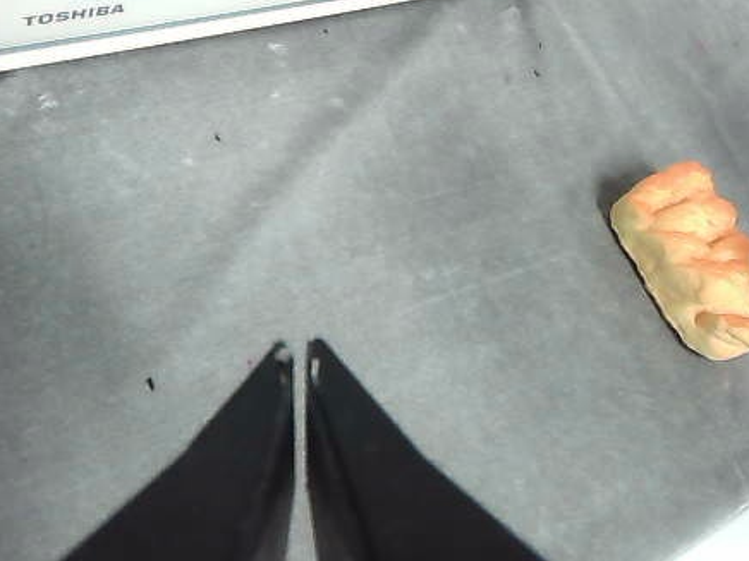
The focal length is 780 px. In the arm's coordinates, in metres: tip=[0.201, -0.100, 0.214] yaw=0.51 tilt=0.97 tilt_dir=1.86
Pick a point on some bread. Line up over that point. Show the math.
Bread: at (722, 301)
Spot straight below the gripper: (141, 526)
Offset right in the image: about 0.271 m
Offset up in the image: about 0.112 m
Image right, in the arm's axes = (cos(yaw), sin(yaw)) = (cos(0.51), sin(0.51)) = (0.873, 0.488)
Image up, in the arm's axes = (-sin(yaw), cos(yaw)) = (-0.488, 0.873)
Move = offset right * image right + offset up * image up = 0.271 * (0.873, 0.488) + 0.112 * (-0.488, 0.873) = (0.182, 0.230) m
Target = tip + move = (0.201, -0.100) + (0.182, 0.230) = (0.383, 0.130) m
Length of the move = sqrt(0.182^2 + 0.230^2) = 0.293 m
Lined up already (within 0.02 m)? 0.293 >= 0.02, so no
